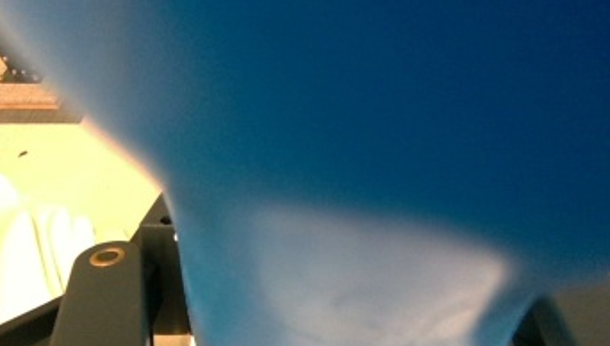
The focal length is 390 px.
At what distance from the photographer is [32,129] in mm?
1441

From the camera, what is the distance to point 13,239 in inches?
12.83

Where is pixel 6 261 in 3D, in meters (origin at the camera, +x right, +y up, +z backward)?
(-0.251, -0.074, -0.307)

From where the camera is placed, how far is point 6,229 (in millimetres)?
321

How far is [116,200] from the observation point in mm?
1220

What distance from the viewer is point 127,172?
1.30 metres

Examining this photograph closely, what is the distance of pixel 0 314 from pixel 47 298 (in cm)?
4.7

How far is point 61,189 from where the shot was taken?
49.06 inches

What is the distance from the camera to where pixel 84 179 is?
1280 millimetres

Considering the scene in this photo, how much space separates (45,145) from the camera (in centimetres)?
138.5

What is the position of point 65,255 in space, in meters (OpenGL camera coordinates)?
(-0.238, -0.082, -0.367)

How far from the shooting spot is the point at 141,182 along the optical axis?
1.27m

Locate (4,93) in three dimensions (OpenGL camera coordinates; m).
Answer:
(-1.324, 0.350, -1.593)
